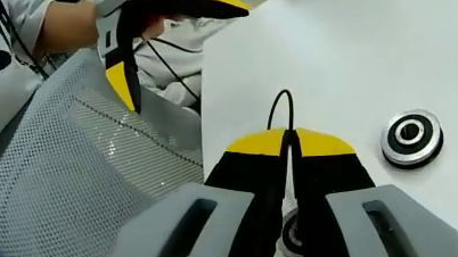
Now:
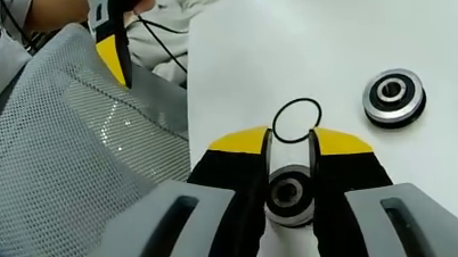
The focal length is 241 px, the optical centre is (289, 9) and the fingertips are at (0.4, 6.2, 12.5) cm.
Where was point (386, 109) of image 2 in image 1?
[405, 152]
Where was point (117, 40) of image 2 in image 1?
[126, 66]
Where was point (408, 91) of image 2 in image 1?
[426, 133]
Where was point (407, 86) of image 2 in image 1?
[425, 128]
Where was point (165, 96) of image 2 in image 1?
[174, 120]
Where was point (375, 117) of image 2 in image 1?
[393, 159]
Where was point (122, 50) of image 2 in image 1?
[131, 76]
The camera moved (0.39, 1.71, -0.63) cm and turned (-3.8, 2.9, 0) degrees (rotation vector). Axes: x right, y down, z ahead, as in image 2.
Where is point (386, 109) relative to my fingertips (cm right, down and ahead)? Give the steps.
Match in image 1: (405, 152)
Lens distortion: too large to triangulate
Estimated depth ~ 13.2 cm
Right of the camera ~ 6.1 cm
Down from the camera ~ 6.3 cm
From the fingertips = (right, down, depth) - fingertips = (6.1, 6.3, 13.2) - (0.4, 6.2, 12.5) = (5.7, 0.1, 0.7) cm
If I closed now, would that point be between the fingertips? no
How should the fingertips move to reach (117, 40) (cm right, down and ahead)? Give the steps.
Match in image 1: (126, 66)
Lens distortion: too large to triangulate
Estimated depth ~ 15.5 cm
Right of the camera ~ -13.6 cm
Down from the camera ~ 2.5 cm
From the fingertips = (right, down, depth) - fingertips = (-13.6, 2.5, 15.5) - (0.4, 6.2, 12.5) = (-14.0, -3.7, 3.0) cm
If I closed now, would that point be between the fingertips? no
